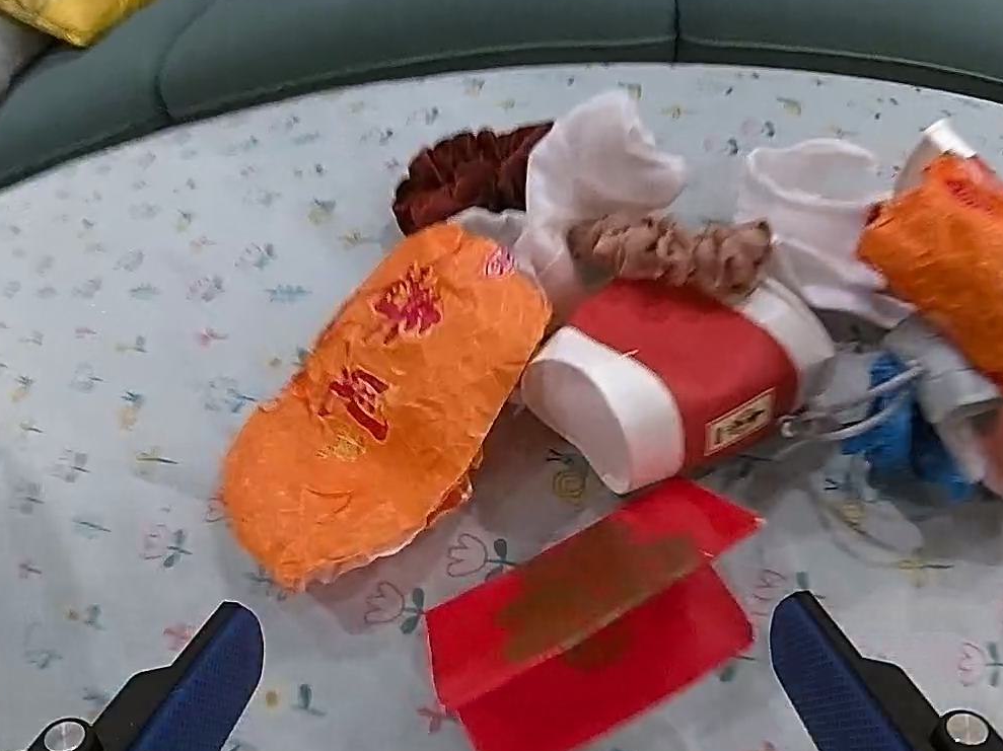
Of the red envelope and the large orange wrapper @ (370, 439), the more remote from the camera is the large orange wrapper.
The estimated length of the large orange wrapper @ (370, 439) is 12 cm.
